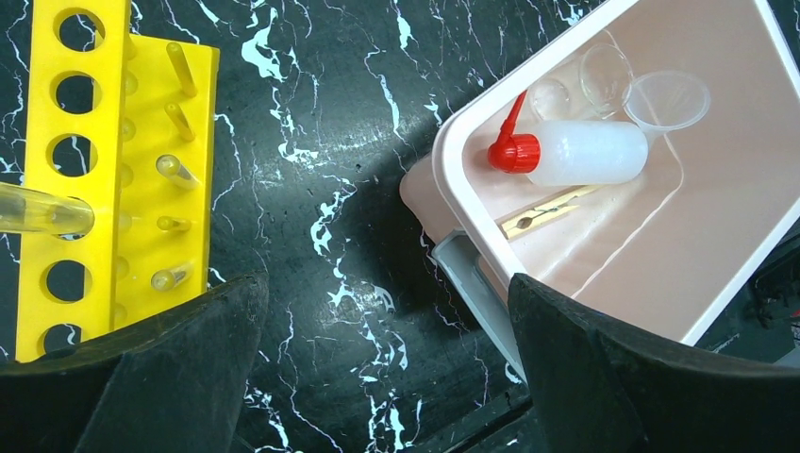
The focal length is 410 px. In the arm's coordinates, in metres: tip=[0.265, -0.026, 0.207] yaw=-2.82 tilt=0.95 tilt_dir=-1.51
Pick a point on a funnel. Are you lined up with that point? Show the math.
Funnel: at (668, 103)
Going straight down, the gripper lands at: (308, 258)
Offset right in the picture ≈ 0.301 m
Offset up in the picture ≈ 0.137 m
Picture right, in the arm's axes = (cos(yaw), sin(yaw)) = (cos(-2.82), sin(-2.82)) = (-0.949, -0.316)
Picture up, in the arm's axes = (-sin(yaw), cos(yaw)) = (0.316, -0.949)
Move = offset right × picture right + offset up × picture up = 0.301 × (-0.949, -0.316) + 0.137 × (0.316, -0.949) = (-0.242, -0.225) m
Goal = tip + move = (0.265, -0.026) + (-0.242, -0.225) = (0.023, -0.251) m
Length of the move = √((-0.242)² + (-0.225)²) = 0.330 m
Lined up (within 0.02 m)? 0.330 ≥ 0.02, so no
